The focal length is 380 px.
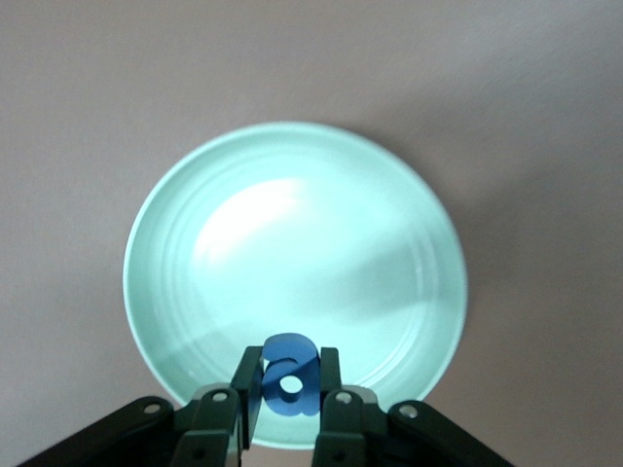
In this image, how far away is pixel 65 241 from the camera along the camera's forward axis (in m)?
0.248

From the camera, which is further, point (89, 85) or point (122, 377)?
point (122, 377)

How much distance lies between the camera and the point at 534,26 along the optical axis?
0.204m

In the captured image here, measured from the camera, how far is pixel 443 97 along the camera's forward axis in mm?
215

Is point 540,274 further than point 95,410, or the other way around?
point 95,410

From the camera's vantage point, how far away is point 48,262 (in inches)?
9.91

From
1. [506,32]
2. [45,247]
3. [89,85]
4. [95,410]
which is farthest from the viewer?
[95,410]

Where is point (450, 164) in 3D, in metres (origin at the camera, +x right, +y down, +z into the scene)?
(0.080, -0.043, 0.222)

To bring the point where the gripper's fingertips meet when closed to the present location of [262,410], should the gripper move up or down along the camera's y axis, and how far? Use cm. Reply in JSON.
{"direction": "down", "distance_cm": 5.2}

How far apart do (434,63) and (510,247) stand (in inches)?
4.66

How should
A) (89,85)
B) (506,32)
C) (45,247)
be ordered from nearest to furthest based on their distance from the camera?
(506,32), (89,85), (45,247)

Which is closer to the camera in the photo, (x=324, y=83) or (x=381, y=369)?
(x=324, y=83)

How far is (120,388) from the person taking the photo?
0.881 ft

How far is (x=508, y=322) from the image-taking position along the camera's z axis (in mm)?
240

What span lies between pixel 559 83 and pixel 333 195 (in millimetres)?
141

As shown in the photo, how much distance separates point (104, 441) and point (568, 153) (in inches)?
10.04

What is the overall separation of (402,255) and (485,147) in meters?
0.079

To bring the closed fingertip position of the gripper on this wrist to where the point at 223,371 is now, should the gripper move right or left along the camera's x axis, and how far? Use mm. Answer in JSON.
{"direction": "left", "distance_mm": 51}

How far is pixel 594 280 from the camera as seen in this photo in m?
0.231

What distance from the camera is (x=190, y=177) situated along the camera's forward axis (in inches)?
8.50

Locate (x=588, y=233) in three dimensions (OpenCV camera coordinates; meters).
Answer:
(0.165, -0.003, 0.226)

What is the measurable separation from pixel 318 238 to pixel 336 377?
0.108m

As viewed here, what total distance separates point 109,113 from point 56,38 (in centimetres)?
5.0

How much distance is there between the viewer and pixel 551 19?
8.00 inches

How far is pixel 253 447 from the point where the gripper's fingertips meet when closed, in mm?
144

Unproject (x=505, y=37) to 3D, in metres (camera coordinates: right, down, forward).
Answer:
(0.106, -0.111, 0.206)

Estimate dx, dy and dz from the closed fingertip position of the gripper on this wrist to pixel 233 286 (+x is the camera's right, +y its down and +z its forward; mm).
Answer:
(-42, -31, 78)
